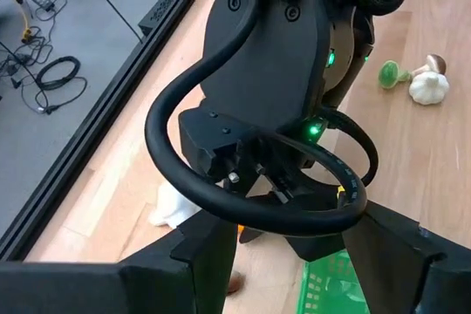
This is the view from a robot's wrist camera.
> In which lateral direction, left or right, does the green-capped mushroom sit relative to the gripper? Return JSON.
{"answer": "right"}
> Forward distance along the gripper's pointing direction, fingertips to the green-capped mushroom (centimeters)? Return JSON.
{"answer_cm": 23.4}
> Would the jaws have to travel up or down in the wrist-cam image to be aimed directly at the green-capped mushroom? Return JSON.
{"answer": "up"}
